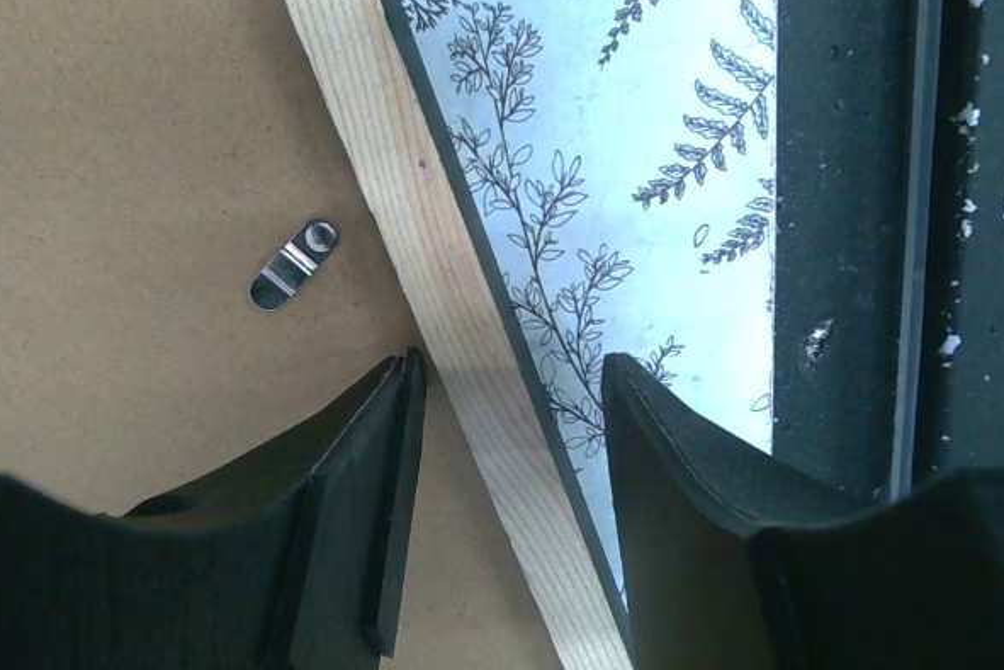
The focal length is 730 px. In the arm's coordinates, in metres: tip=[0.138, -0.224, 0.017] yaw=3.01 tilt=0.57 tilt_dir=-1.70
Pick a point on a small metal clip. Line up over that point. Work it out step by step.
Small metal clip: at (310, 245)
Spot straight below the gripper: (511, 361)
Gap right in the image ≈ -0.039 m
Gap up in the image ≈ 0.024 m
Image right, in the arm's axes = (cos(yaw), sin(yaw)) = (cos(3.01), sin(3.01)) = (-0.991, 0.131)
Image up, in the arm's axes = (-sin(yaw), cos(yaw)) = (-0.131, -0.991)
Move = gap right × image right + gap up × image up = -0.039 × (-0.991, 0.131) + 0.024 × (-0.131, -0.991) = (0.036, -0.029) m
New position = tip + move = (0.138, -0.224) + (0.036, -0.029) = (0.174, -0.253) m
Length of the move = √(0.036² + (-0.029)²) = 0.046 m
Lined up before moving (within 0.02 m)? 0.046 ≥ 0.02, so no
